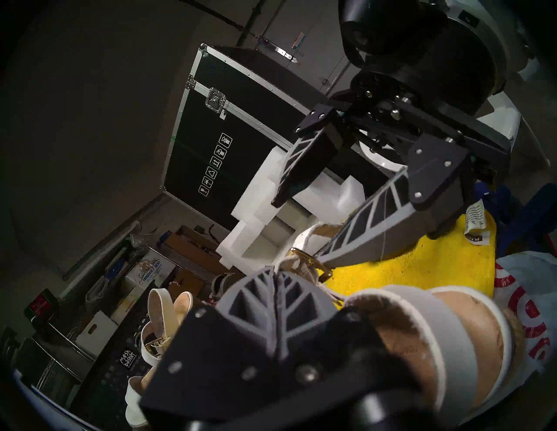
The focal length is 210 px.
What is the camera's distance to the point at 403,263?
219mm

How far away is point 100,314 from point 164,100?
2.765 meters

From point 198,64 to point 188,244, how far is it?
2369mm

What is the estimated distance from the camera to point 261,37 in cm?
246.7

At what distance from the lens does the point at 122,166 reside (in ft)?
9.301

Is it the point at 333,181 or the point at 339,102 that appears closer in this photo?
the point at 339,102

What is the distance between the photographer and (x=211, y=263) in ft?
9.310

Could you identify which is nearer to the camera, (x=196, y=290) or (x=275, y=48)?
(x=196, y=290)

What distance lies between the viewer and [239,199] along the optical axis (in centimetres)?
140.9

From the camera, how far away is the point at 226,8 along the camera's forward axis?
217.8cm

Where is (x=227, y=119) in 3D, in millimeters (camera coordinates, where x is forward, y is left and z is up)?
(1113, 270, 514)

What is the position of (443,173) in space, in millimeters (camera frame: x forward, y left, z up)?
(75, -65, 16)

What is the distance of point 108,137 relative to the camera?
7.640 feet

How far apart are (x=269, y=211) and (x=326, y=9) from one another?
278.6 centimetres

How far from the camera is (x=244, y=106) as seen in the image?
1.052 meters

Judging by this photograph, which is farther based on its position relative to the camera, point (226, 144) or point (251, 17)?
point (251, 17)

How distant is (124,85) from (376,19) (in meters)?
3.029

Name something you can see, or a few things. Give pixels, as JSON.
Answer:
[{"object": "buckle", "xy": [310, 261]}]
